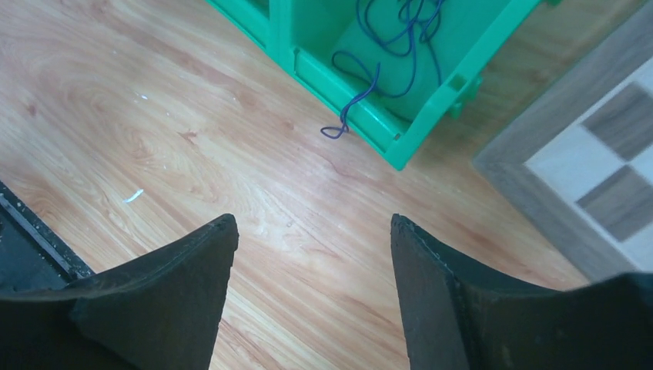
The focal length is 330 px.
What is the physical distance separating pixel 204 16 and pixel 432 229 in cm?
28.3

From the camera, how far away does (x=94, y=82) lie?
1.231 feet

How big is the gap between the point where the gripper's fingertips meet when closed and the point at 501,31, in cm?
12.6

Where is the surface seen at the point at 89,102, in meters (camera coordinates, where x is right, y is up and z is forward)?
(-0.270, 0.094, 0.379)

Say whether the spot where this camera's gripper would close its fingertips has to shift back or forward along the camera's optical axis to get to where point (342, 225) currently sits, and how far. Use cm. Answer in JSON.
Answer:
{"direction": "forward", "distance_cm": 11.8}

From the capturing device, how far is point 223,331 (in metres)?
0.314

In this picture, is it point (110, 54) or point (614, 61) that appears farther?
point (110, 54)

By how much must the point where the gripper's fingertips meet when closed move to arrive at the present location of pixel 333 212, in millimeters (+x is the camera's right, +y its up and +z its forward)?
(14, -6, 121)

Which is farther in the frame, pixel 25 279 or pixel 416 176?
pixel 25 279

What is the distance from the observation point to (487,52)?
15.6cm

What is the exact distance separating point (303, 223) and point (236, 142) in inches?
3.87

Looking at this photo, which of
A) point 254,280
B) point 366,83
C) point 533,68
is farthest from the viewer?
point 254,280

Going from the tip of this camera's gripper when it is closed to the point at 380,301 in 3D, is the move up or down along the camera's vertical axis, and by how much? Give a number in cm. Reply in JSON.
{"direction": "down", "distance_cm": 7.4}

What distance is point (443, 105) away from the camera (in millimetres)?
164

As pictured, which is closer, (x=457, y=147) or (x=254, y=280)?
(x=457, y=147)

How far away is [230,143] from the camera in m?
0.306

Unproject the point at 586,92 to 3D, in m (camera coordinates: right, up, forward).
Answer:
(0.142, 0.049, 0.176)

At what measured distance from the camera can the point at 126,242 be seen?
0.361 meters

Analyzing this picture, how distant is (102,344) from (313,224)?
21.8 cm

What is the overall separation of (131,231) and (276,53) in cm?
25.7

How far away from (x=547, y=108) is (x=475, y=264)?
0.142 metres

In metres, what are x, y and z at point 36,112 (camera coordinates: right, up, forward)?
(-0.365, 0.090, 0.417)

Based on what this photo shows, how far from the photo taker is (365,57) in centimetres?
25.4

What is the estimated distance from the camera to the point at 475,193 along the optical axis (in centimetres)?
23.1

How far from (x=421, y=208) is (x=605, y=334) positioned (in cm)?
21.1

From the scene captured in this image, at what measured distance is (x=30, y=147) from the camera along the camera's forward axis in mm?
424

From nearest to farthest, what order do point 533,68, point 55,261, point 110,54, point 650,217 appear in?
point 650,217, point 533,68, point 110,54, point 55,261
